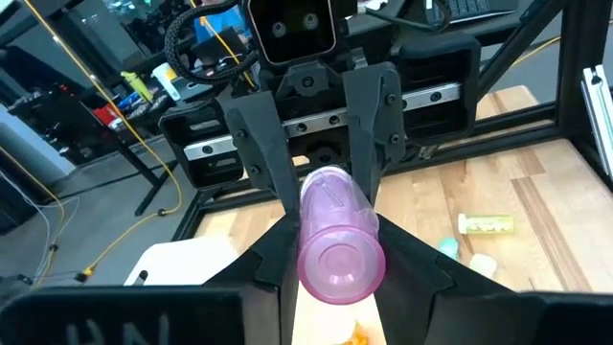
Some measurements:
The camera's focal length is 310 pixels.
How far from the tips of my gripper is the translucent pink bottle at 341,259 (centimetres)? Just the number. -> 2.8
